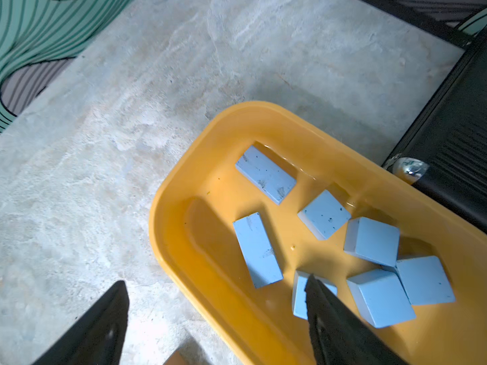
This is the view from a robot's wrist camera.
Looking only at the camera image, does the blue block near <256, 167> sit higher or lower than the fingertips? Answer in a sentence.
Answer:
In the camera image, the blue block near <256, 167> appears higher than the fingertips.
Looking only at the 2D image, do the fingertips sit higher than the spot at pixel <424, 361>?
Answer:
Yes.
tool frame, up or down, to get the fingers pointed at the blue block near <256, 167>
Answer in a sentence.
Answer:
For pointing at the blue block near <256, 167>, the required vertical shift in gripper coordinates is down.
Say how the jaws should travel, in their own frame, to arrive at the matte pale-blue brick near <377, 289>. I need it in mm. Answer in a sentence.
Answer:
Shift 128 mm to the right, 73 mm down and 55 mm forward.
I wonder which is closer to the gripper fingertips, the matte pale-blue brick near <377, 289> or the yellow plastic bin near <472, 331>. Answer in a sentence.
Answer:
The matte pale-blue brick, it's closer.
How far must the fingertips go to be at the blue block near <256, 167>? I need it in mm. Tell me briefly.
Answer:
roughly 157 mm
